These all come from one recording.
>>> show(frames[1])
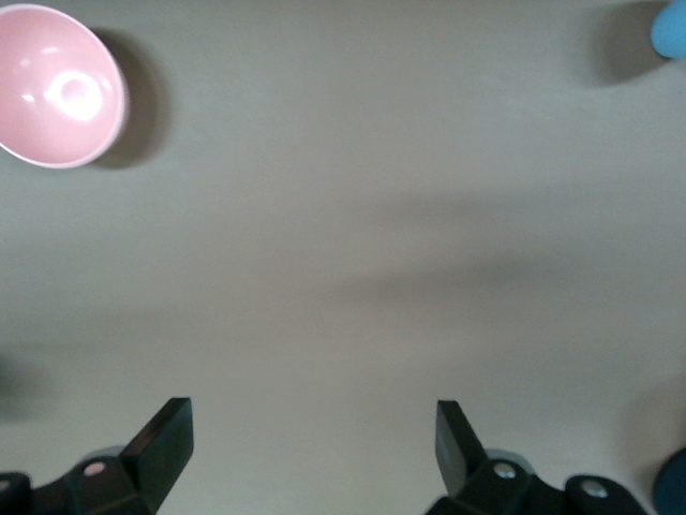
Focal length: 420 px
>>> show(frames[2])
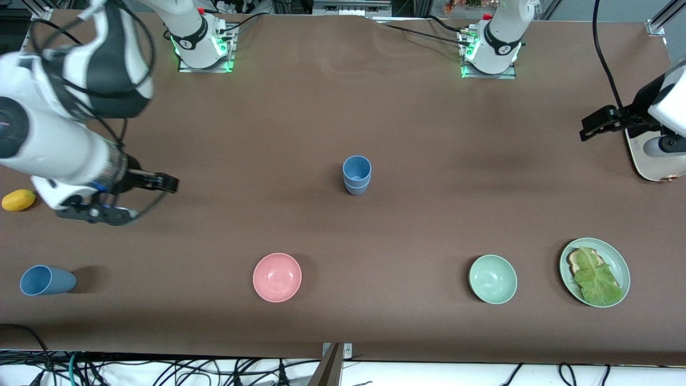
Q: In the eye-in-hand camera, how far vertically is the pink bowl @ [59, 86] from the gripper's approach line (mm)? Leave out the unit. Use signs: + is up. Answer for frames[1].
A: 200
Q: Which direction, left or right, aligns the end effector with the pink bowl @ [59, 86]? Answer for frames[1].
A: left
